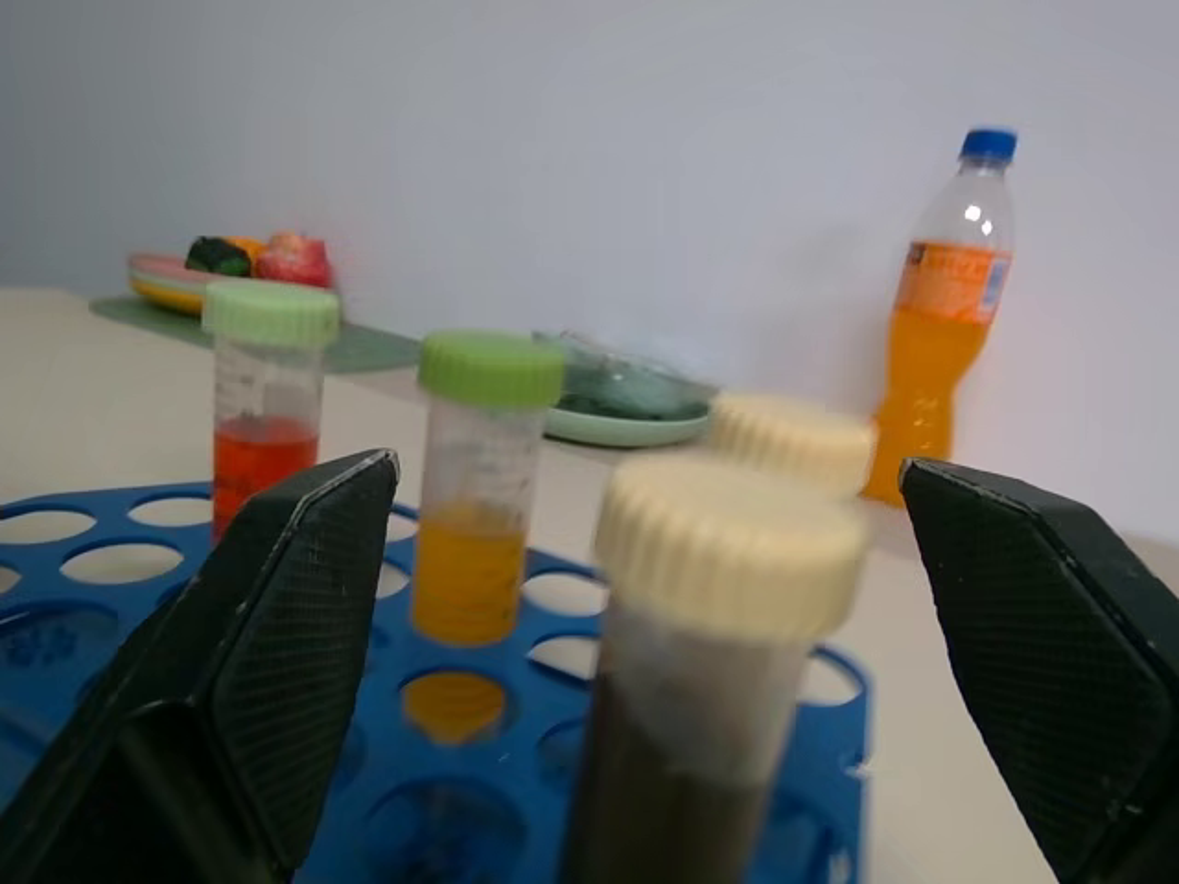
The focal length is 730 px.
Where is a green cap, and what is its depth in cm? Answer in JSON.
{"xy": [489, 369], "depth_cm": 15.9}
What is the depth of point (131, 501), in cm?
22.4
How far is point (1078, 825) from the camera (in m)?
0.064
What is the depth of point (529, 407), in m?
0.163
